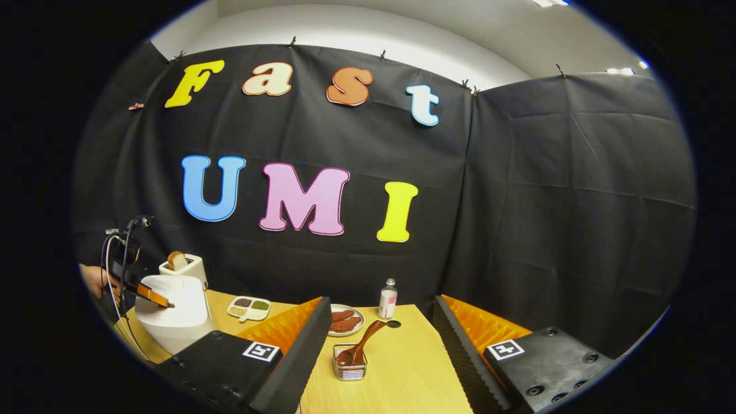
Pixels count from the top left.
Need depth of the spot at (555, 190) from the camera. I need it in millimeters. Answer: 599mm
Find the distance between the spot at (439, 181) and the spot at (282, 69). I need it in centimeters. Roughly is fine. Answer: 100cm
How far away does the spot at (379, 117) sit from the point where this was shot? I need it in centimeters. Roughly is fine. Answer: 89cm
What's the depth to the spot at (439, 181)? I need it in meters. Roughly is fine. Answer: 0.99m
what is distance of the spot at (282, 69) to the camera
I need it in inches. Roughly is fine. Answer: 29in
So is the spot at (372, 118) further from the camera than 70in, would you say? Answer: no
